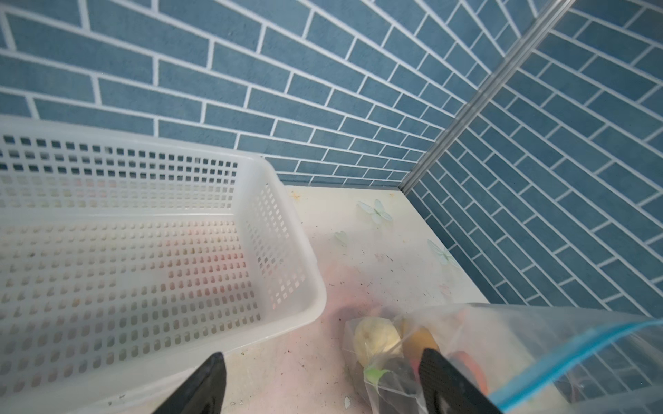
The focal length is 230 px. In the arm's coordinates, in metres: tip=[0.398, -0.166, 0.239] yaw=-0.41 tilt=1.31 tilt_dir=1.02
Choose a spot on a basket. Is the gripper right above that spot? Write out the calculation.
Basket: pixel (157, 257)
Spot straight below the gripper: below the image
Offset right in the image ≈ -0.126 m
Offset up in the image ≈ 0.162 m
Image right, in the arm's axes = (cos(yaw), sin(yaw)) = (cos(-0.41), sin(-0.41)) = (0.917, -0.399)
Image up, in the arm's axes = (-sin(yaw), cos(yaw)) = (0.399, 0.917)
Move = offset right × image right + offset up × image up = -0.126 × (0.917, -0.399) + 0.162 × (0.399, 0.917) = (-0.051, 0.199) m
New position = tip + move = (0.398, -0.166) + (-0.051, 0.199) = (0.347, 0.033) m
Length of the move = √((-0.051)² + 0.199²) = 0.205 m
Lined up (within 0.02 m)? 0.205 ≥ 0.02, so no
